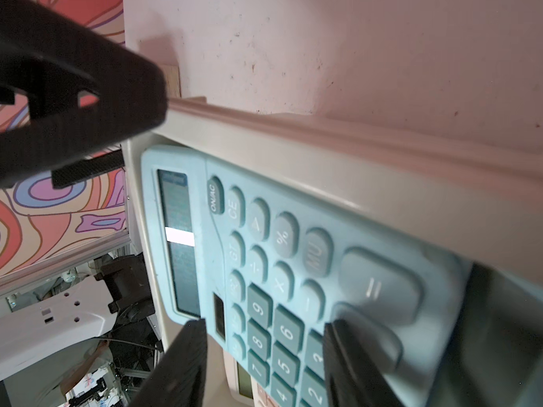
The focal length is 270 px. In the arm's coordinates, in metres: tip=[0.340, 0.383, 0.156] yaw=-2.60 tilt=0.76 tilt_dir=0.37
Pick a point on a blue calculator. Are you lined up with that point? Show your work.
Blue calculator: at (273, 244)
Going straight down, the gripper lands at: (299, 311)
Gap right in the image ~ -0.012 m
Gap up in the image ~ 0.025 m
Image right, in the arm's axes = (cos(yaw), sin(yaw)) = (cos(-2.60), sin(-2.60)) = (-0.857, -0.516)
Image up, in the arm's axes = (-sin(yaw), cos(yaw)) = (0.516, -0.857)
Move = gap right * image right + gap up * image up = -0.012 * (-0.857, -0.516) + 0.025 * (0.516, -0.857) = (0.023, -0.015) m
Goal = tip + move = (0.340, 0.383) + (0.023, -0.015) = (0.363, 0.368) m
Length of the move = sqrt(0.023**2 + (-0.015)**2) = 0.027 m
Lined up (within 0.02 m)? 0.027 >= 0.02, so no
